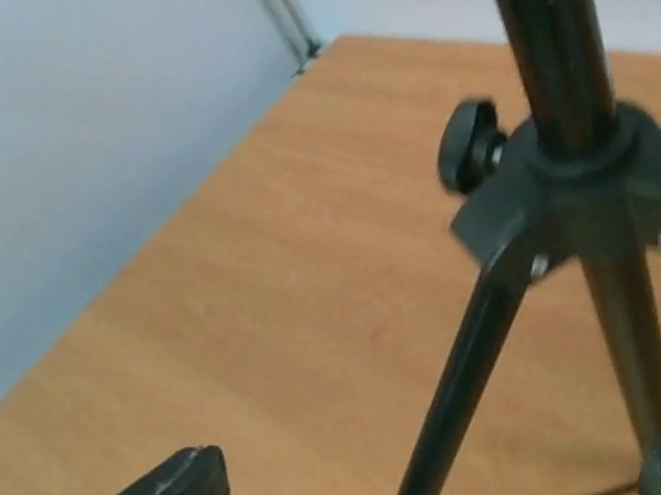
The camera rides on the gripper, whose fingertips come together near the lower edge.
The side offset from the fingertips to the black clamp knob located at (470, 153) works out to 1 cm right.
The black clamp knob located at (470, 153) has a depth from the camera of 18 cm.
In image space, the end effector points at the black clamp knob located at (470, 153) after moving up.
